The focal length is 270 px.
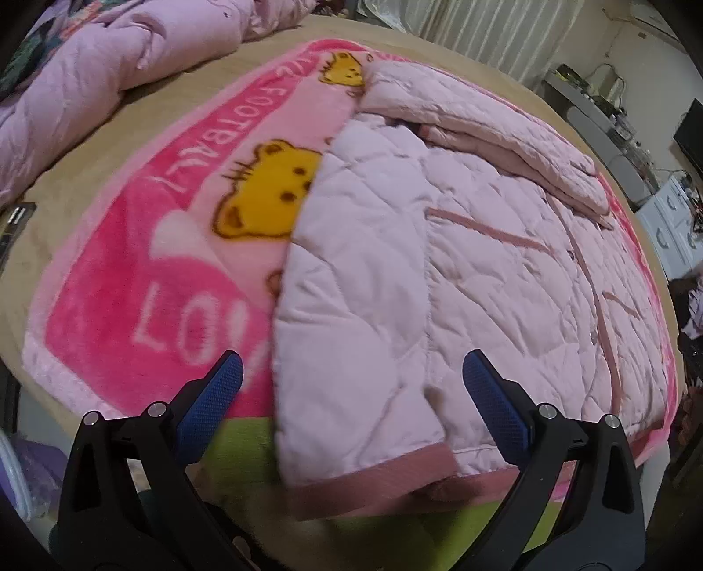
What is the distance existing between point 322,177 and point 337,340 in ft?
0.441

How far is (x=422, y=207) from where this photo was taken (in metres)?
0.190

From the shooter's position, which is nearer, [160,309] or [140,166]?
[160,309]

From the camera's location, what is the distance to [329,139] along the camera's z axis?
0.289 m

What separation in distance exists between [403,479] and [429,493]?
1.40 inches

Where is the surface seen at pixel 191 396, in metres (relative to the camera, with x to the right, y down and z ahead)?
(-0.053, 0.038, 0.072)

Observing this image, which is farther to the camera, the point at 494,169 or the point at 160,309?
the point at 494,169

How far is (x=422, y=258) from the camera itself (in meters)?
0.160

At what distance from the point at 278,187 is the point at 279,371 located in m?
0.170

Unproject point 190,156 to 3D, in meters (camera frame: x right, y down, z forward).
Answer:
(-0.172, -0.134, 0.231)

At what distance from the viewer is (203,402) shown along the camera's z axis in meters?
0.075

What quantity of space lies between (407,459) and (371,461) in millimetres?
13

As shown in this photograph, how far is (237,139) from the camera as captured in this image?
10.18 inches

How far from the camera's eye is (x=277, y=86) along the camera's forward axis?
356 mm

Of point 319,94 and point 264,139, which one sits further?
point 319,94

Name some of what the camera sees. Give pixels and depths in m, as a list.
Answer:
- quilted coat (440, 286): 0.154 m

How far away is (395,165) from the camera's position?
0.220 metres

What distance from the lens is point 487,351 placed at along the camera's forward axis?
0.136m
